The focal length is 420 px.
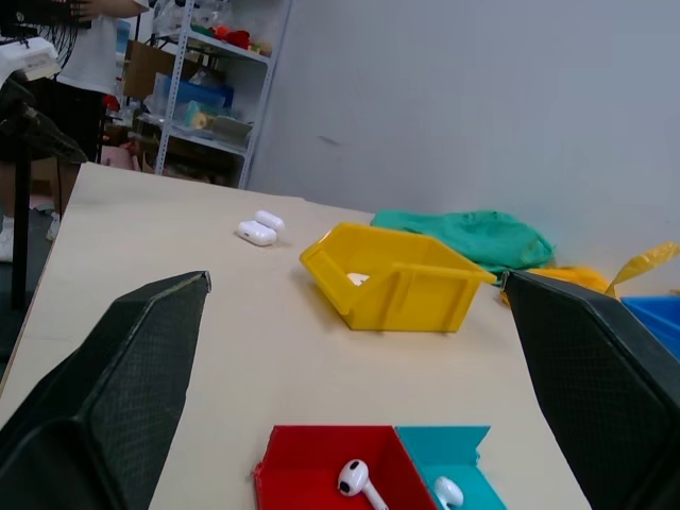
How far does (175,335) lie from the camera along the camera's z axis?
0.080 m

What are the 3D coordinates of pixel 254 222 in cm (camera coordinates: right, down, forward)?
(-11.8, -4.1, 61.2)

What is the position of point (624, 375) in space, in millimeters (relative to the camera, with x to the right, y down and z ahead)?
(44, 19, 62)

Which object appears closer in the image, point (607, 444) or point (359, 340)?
point (607, 444)

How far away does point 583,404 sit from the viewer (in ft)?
0.231

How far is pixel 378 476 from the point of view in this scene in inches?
9.60

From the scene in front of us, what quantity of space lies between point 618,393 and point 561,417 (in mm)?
16

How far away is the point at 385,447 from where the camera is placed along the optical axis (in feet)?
0.803

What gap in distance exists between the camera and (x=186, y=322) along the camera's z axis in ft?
0.286

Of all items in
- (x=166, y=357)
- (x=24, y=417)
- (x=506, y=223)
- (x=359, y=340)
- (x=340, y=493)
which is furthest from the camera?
(x=506, y=223)

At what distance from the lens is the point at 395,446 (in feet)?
0.780

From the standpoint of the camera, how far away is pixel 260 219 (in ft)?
2.026

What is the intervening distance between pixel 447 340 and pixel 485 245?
1.286ft

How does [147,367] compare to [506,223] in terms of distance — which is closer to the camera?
[147,367]

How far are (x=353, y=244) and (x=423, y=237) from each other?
4.27 inches

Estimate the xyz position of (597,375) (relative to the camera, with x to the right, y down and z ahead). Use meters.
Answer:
(0.043, 0.021, 0.067)

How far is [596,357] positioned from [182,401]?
77mm

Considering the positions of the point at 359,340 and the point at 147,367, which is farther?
the point at 359,340

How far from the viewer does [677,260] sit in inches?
27.49

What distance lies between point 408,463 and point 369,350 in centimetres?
17.5

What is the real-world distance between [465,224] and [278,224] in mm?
437

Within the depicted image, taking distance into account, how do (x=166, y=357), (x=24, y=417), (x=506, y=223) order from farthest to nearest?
(x=506, y=223)
(x=166, y=357)
(x=24, y=417)

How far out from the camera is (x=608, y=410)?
0.065 metres
